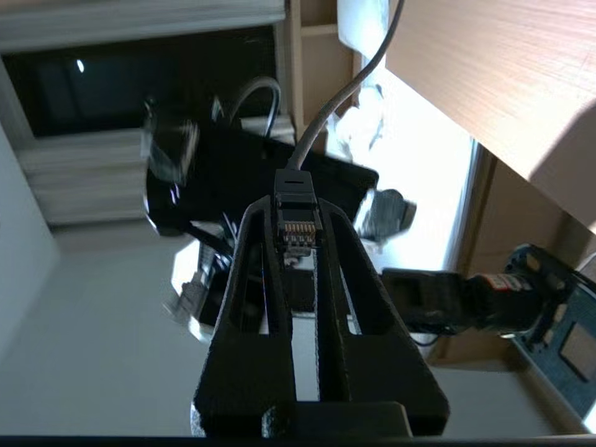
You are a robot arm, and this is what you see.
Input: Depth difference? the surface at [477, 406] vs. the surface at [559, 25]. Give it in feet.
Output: 4.6
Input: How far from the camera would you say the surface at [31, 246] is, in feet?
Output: 8.6
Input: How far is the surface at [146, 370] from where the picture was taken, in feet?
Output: 7.0
